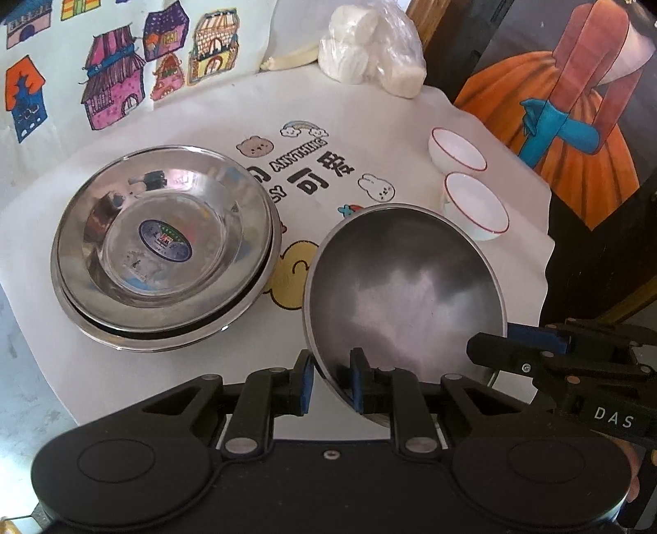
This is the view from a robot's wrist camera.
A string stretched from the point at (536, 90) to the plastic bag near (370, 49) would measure 21.0 in.
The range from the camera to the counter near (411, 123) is 16.6 in.
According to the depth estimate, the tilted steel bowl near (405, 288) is 7.0 in from the camera.
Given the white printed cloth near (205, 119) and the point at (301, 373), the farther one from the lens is the white printed cloth near (205, 119).
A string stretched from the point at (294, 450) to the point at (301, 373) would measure 2.2 in.
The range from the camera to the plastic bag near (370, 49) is 15.4 in.
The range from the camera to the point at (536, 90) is 22.1 in.
